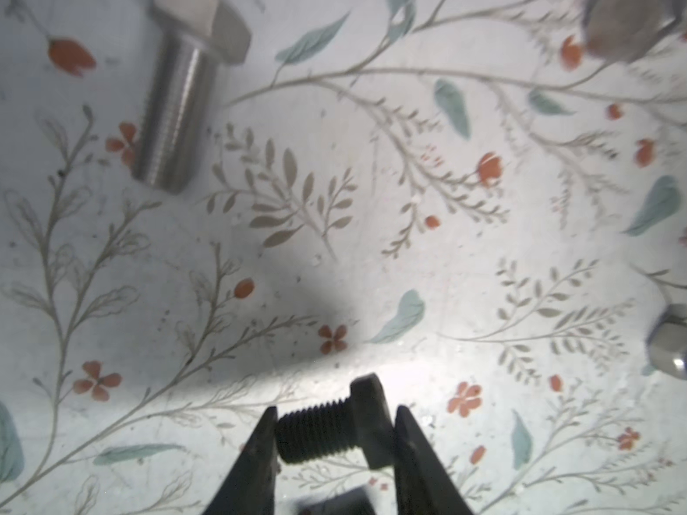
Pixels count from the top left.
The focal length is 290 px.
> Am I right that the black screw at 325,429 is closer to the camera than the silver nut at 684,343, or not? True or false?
True.
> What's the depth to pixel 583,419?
152 mm.
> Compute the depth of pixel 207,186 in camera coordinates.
98 mm.
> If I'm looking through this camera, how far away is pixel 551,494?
156 mm.
